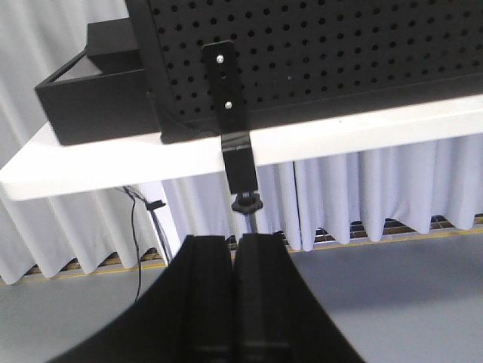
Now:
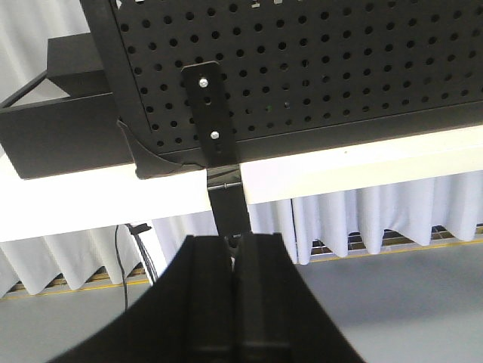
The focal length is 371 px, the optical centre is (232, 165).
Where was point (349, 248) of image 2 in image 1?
[352, 236]
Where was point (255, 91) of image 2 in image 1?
[263, 66]
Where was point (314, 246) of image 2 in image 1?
[317, 234]
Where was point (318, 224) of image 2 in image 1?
[321, 213]
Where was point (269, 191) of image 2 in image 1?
[274, 153]
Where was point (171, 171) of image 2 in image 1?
[191, 137]
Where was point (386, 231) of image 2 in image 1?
[387, 220]
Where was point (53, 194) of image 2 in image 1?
[91, 157]
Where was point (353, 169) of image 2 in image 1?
[346, 134]
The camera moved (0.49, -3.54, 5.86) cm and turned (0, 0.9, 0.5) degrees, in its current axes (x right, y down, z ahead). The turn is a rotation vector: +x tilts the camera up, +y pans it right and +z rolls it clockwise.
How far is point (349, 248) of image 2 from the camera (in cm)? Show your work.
Same point in image 1: (352, 236)
Lens distortion: small
Without the rotation = (352, 236) rotated by (0, -0.9, -0.5) degrees = (346, 235)
Shift in y = 235 - 248 = -13 px
Pixels from centre = 235 - 165 = 70 px
Depth = (focal length · move down - pixels from centre · move ahead) / shift = (371 · (-3.54) - 70 · 5.86) / (-13) = (-1313.34 - 410.2) / (-13) = -1723.54 / (-13) = 132.6 cm
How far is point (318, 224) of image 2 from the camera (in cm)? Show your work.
Same point in image 1: (321, 213)
Lens distortion: small
Without the rotation = (321, 213) rotated by (0, -0.9, -0.5) degrees = (315, 212)
Shift in y = 212 - 224 = -12 px
Pixels from centre = 212 - 165 = 47 px
Depth = (focal length · move down - pixels from centre · move ahead) / shift = (371 · (-3.54) - 47 · 5.86) / (-12) = (-1313.34 - 275.42) / (-12) = -1588.76 / (-12) = 132.4 cm
